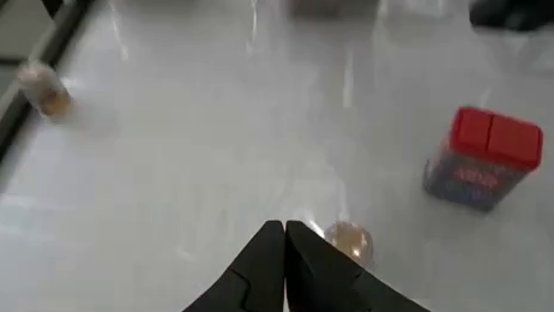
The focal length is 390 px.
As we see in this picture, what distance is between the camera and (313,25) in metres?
0.513

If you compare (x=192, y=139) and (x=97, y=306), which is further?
(x=192, y=139)

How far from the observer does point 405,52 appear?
48.4 centimetres

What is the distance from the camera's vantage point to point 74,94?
0.454 meters

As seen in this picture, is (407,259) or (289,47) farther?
(289,47)

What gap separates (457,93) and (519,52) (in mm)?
107

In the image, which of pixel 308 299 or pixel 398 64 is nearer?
pixel 308 299

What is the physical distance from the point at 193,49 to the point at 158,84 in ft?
0.225

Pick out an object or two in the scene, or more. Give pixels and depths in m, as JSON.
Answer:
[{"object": "red boxy tin", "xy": [482, 157], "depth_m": 0.315}, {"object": "cork-topped jar", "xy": [347, 239], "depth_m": 0.289}]

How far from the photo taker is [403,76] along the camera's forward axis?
18.23 inches

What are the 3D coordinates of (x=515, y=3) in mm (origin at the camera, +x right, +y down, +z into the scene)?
(146, -94, 251)

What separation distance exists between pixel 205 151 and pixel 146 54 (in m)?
0.175

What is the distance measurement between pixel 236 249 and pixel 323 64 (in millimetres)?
249

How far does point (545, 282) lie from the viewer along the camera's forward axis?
0.333 meters

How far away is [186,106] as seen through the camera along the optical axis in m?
0.441

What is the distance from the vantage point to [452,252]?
0.347m

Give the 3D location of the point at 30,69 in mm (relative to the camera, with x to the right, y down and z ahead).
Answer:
(-263, -93, 399)

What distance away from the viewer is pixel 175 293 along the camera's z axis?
0.325 metres
